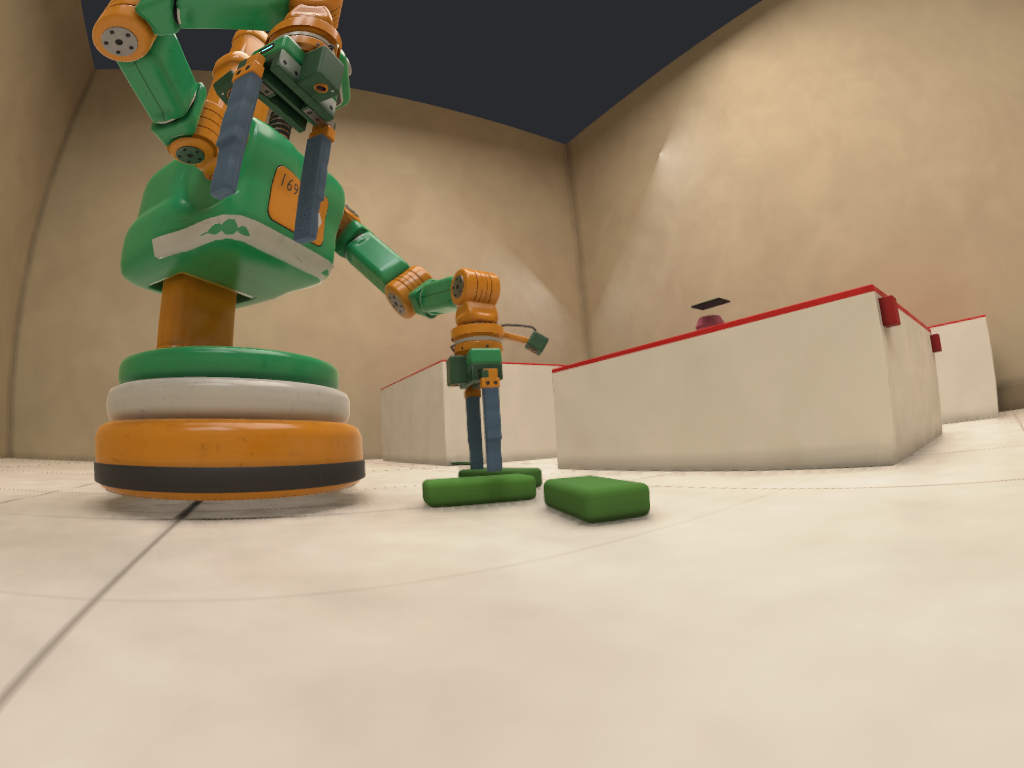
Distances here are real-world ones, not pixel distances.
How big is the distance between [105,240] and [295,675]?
302.7 cm

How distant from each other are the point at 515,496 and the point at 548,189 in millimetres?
3474

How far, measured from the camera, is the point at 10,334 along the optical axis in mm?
1499

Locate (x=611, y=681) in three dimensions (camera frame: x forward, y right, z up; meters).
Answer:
(0.124, 0.031, -0.092)

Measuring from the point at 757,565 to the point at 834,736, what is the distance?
15.8 centimetres

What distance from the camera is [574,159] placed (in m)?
3.67

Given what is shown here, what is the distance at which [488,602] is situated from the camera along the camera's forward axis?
0.685ft

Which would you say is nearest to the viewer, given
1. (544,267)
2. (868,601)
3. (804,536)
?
(868,601)

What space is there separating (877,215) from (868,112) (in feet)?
1.83

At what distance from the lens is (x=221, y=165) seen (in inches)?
9.40

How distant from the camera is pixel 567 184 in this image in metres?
3.70

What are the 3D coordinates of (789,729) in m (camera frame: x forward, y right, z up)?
(0.079, 0.068, -0.085)

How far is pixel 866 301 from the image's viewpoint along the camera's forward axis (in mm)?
511

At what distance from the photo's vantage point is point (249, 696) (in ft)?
0.35

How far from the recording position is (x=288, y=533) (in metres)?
0.38

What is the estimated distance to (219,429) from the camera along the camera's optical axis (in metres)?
0.44

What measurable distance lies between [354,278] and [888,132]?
3.06 metres

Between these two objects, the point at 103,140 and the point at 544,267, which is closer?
the point at 103,140

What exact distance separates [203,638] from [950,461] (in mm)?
725

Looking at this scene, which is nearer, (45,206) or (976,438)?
(976,438)

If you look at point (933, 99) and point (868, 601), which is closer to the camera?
point (868, 601)

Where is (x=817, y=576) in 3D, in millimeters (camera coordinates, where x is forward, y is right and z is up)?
(180, 147, -93)

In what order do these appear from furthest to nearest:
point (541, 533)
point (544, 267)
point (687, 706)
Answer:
point (544, 267), point (541, 533), point (687, 706)
